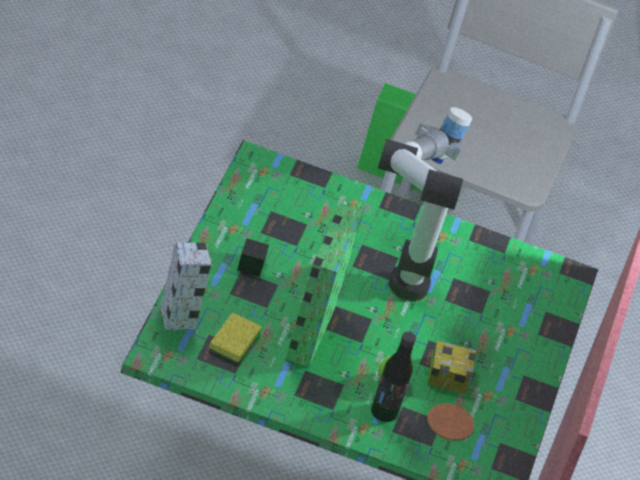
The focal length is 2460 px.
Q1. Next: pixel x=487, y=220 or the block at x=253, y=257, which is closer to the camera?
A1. The block at x=253, y=257.

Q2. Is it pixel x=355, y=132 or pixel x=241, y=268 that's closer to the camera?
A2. Pixel x=241, y=268.

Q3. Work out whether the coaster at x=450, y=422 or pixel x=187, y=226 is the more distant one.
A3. Pixel x=187, y=226.

